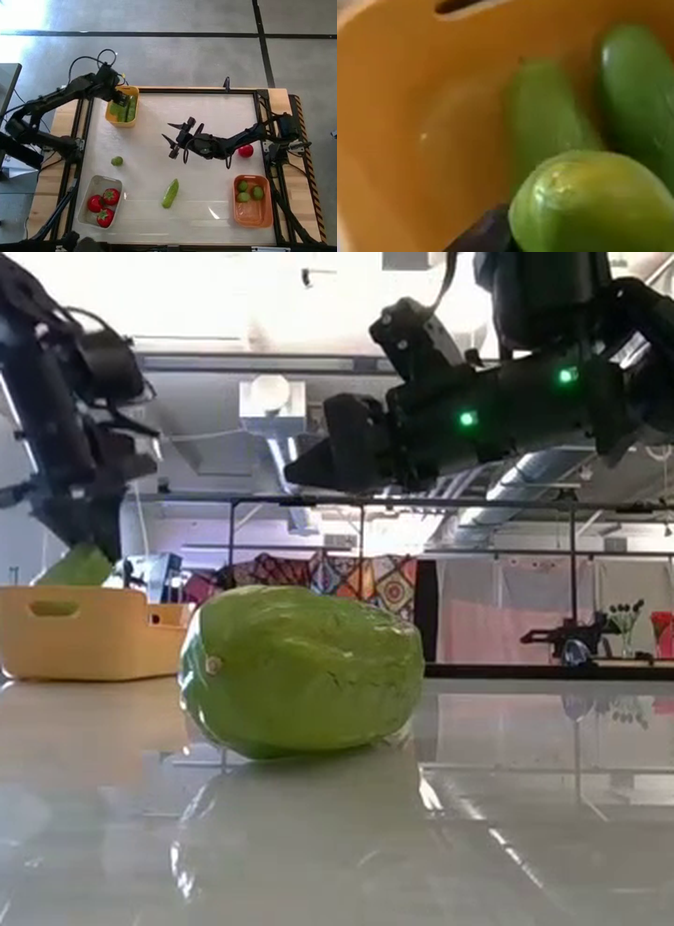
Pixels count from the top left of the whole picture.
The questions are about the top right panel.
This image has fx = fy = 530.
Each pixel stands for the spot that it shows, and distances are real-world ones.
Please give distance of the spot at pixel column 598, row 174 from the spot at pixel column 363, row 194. 9.7 centimeters
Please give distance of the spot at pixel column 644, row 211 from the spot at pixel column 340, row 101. 10.9 centimeters
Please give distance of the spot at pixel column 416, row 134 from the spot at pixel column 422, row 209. 2.7 centimeters
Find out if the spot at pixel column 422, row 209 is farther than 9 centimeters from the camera yep
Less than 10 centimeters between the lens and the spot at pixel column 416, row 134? nope
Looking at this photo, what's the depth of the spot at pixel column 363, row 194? 16.1 centimeters
